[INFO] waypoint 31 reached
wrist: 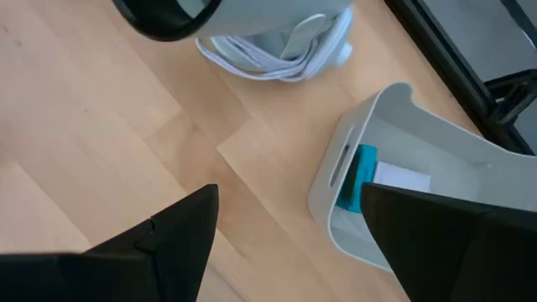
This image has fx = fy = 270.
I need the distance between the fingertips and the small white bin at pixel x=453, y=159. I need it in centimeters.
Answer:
27.4 cm
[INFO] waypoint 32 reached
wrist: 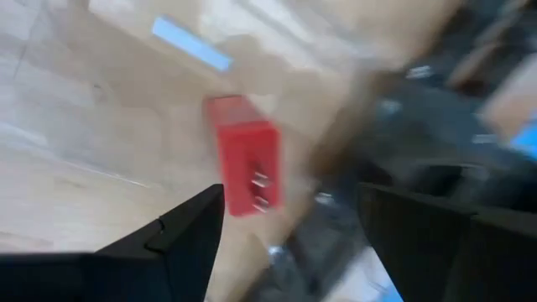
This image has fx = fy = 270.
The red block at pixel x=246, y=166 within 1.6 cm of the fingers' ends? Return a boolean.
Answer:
false
